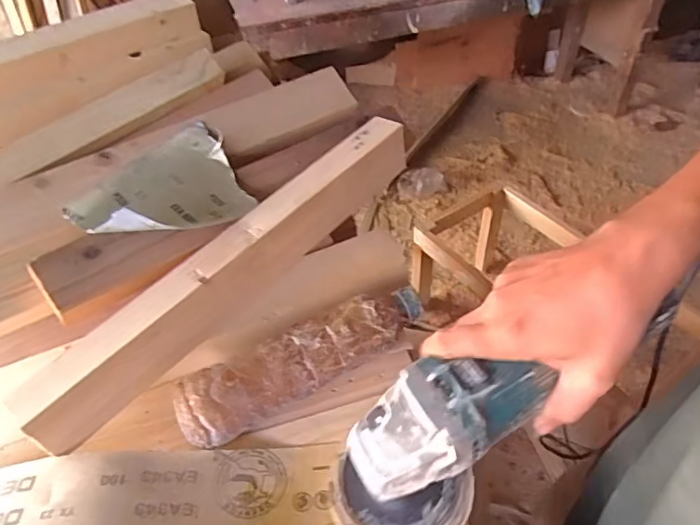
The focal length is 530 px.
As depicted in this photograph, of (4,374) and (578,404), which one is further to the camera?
(4,374)

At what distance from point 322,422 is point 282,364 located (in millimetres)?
64

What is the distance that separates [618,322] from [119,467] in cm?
36.2

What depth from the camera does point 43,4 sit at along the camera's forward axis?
2.03m

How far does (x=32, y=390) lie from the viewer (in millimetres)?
392

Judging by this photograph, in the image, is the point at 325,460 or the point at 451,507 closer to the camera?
the point at 451,507

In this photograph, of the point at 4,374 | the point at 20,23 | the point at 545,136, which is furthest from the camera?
the point at 545,136

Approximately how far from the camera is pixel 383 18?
194.1cm

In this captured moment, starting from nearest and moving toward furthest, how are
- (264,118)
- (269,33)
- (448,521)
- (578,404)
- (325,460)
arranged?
(578,404) < (448,521) < (325,460) < (264,118) < (269,33)

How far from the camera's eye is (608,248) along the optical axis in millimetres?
320

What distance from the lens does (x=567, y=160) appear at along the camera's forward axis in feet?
8.18

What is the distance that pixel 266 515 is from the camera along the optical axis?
39.2 cm

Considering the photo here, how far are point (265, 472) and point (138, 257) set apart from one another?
0.705ft

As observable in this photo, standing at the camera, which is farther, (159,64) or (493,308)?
(159,64)

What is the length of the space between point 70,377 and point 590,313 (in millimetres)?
364

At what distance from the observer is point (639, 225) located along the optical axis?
0.32 meters

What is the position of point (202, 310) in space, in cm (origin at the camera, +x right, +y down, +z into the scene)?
(-12.6, 4.1, 45.2)

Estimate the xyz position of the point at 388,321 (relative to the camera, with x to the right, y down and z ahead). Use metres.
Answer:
(0.033, 0.051, 0.453)

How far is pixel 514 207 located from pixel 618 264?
59.98 inches

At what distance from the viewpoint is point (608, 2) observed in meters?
2.13

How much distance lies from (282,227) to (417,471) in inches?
10.02

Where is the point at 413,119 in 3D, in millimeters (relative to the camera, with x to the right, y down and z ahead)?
(343, -773, 2836)

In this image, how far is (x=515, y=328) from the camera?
320mm
